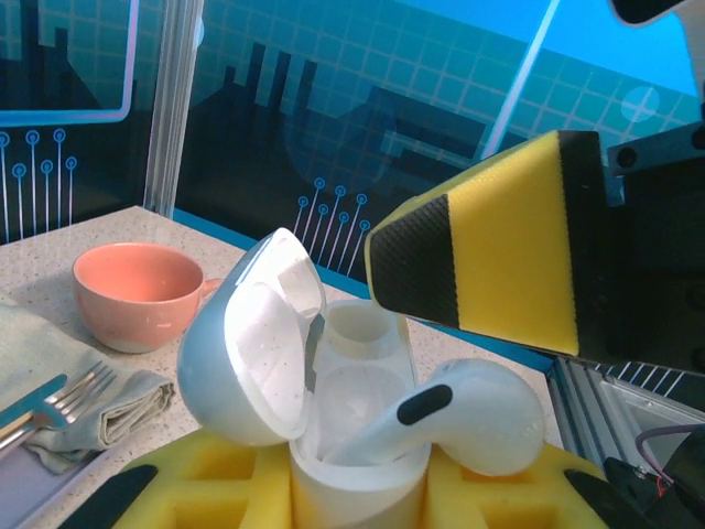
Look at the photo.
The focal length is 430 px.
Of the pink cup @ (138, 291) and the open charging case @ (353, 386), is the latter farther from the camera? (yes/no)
No
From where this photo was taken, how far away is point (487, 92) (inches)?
23.2 inches or so.
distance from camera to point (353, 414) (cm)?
8.0 centimetres from the camera.
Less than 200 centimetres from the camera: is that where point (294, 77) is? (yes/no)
Yes
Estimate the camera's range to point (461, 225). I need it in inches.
3.6 inches from the camera.
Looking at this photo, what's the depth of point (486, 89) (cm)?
Depth: 58.9 centimetres.
